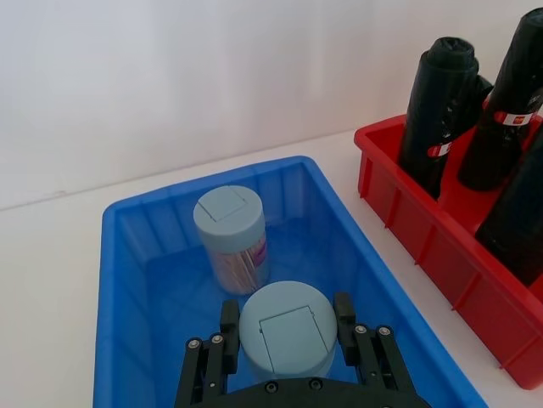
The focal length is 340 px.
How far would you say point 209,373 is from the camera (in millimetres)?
134

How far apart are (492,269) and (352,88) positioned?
0.27 meters

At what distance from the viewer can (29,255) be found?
1.039 ft

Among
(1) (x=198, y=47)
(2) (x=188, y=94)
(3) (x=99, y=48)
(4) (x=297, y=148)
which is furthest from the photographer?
(4) (x=297, y=148)

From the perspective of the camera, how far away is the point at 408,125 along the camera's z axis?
26.0cm

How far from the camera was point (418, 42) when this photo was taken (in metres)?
0.39

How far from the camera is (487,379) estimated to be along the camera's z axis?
0.23 meters

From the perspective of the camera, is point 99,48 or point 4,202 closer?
point 99,48

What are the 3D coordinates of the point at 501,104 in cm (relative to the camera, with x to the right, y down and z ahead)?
(19.4, -8.0, 28.1)

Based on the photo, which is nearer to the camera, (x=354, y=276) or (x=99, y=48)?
(x=354, y=276)

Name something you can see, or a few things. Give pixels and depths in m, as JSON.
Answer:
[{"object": "blue box", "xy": [212, 179], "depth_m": 0.276}]

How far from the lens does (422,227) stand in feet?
0.88

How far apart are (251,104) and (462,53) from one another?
0.22 m

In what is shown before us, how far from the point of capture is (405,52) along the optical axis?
396mm

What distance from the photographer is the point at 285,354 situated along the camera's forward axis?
154mm

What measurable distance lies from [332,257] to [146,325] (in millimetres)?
151

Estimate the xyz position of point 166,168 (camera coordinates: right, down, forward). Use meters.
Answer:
(-0.125, -0.036, 0.391)

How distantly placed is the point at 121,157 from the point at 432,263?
12.76 inches
